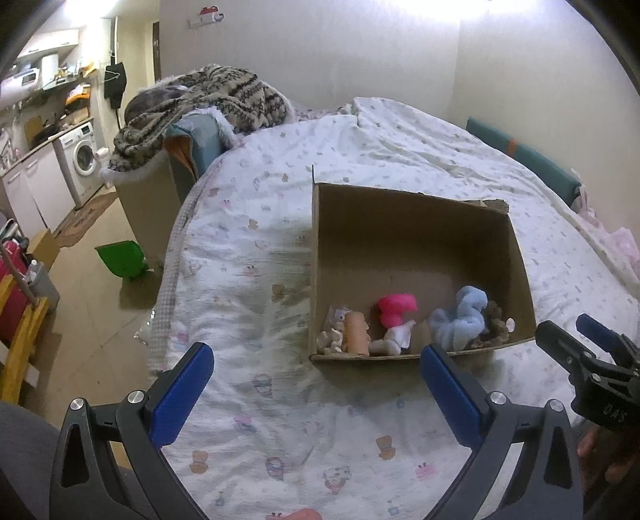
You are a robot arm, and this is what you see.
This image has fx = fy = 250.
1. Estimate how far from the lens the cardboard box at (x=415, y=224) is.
31.8 cm
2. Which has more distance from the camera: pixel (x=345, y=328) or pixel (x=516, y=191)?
pixel (x=516, y=191)
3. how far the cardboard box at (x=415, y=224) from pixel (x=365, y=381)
21.4 cm
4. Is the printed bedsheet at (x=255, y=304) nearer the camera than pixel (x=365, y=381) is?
no
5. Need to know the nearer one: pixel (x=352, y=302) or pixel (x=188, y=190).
pixel (x=352, y=302)
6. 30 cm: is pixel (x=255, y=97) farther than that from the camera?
yes
